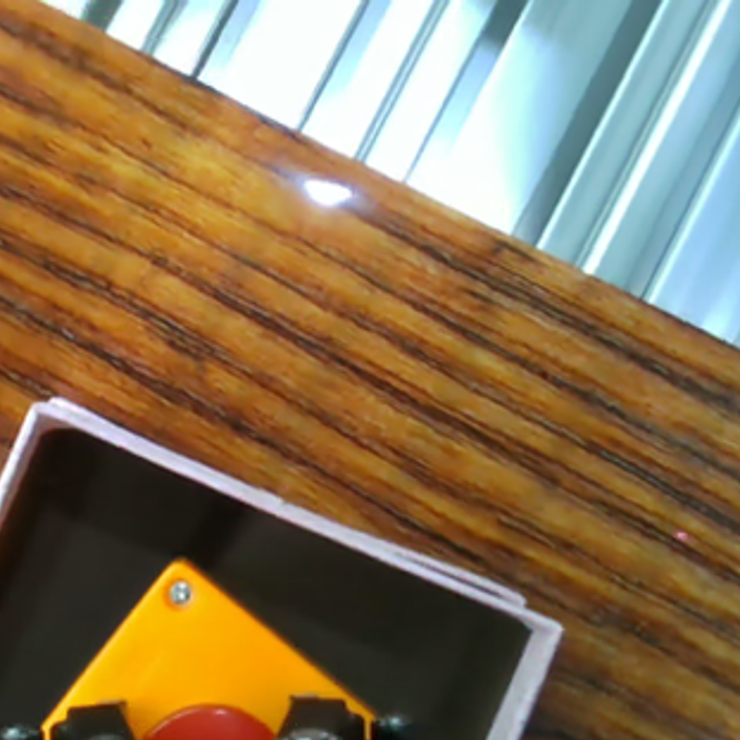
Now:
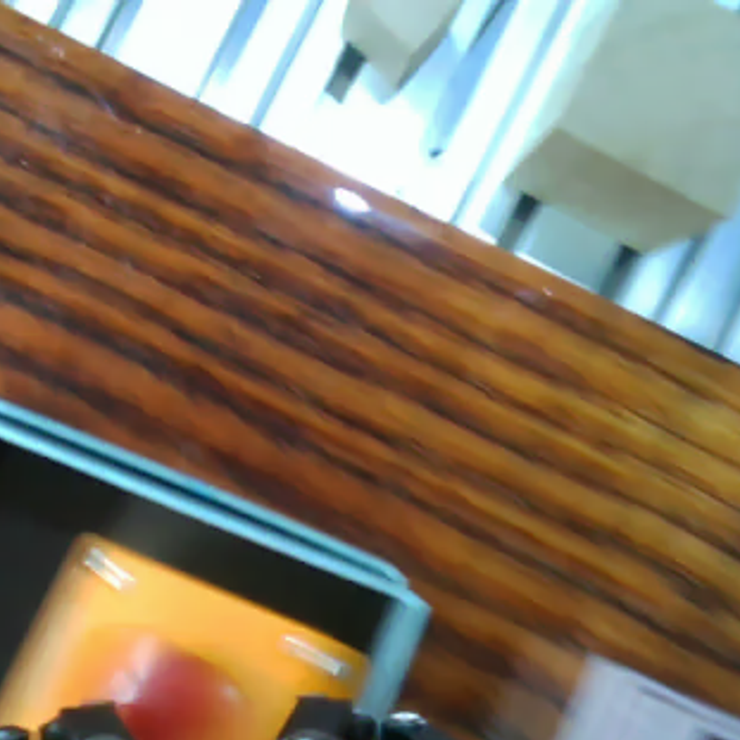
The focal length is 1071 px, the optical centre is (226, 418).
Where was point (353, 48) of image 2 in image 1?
out of view
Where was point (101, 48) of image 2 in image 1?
out of view
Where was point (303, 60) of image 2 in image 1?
out of view
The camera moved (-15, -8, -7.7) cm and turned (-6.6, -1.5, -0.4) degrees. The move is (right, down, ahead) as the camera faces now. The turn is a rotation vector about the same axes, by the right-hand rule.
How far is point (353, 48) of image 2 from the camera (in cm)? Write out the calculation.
Same point in image 1: out of view, so can't triangulate
Depth: about 42.3 cm
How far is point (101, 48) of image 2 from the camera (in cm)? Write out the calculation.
Same point in image 1: out of view, so can't triangulate
Depth: about 42.4 cm
